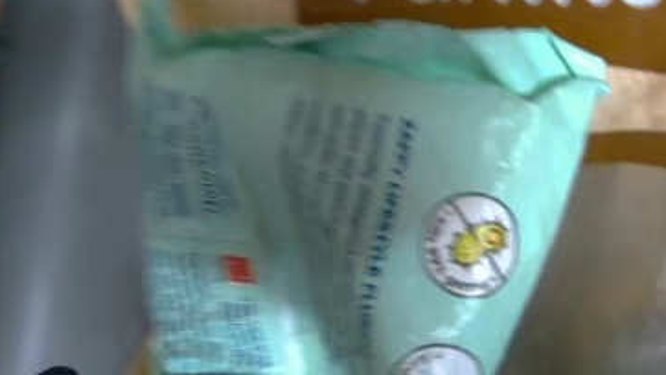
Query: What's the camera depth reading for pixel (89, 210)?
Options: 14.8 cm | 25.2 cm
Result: 14.8 cm
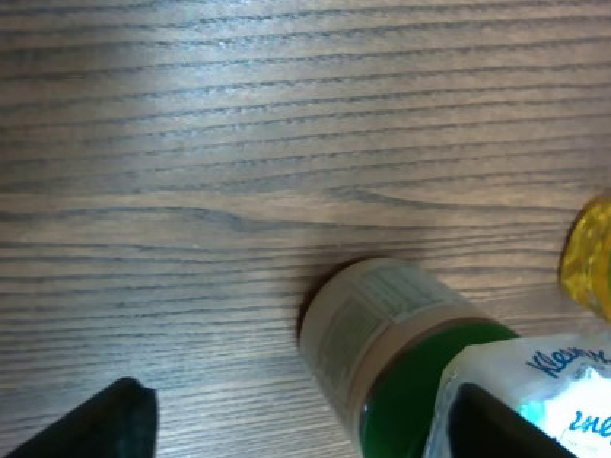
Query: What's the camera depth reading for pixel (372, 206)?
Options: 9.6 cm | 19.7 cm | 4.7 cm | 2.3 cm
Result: 19.7 cm
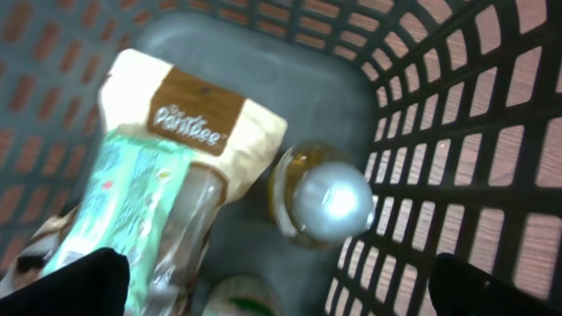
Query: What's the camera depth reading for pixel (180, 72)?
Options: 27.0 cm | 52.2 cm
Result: 27.0 cm
